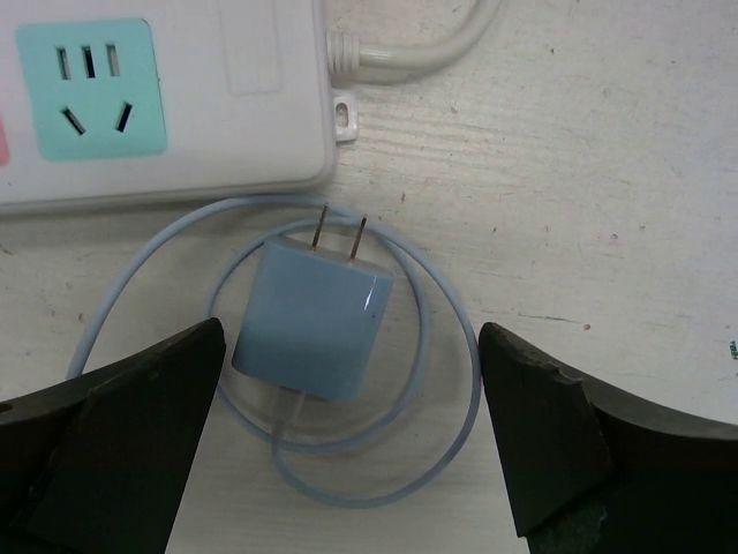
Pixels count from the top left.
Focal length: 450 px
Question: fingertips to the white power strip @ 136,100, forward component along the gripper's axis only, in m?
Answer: It's 0.029 metres.

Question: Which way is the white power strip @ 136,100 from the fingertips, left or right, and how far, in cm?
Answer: Roughly 5.5 centimetres to the left.

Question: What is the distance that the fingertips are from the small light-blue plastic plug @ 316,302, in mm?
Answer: 19 millimetres in a straight line.

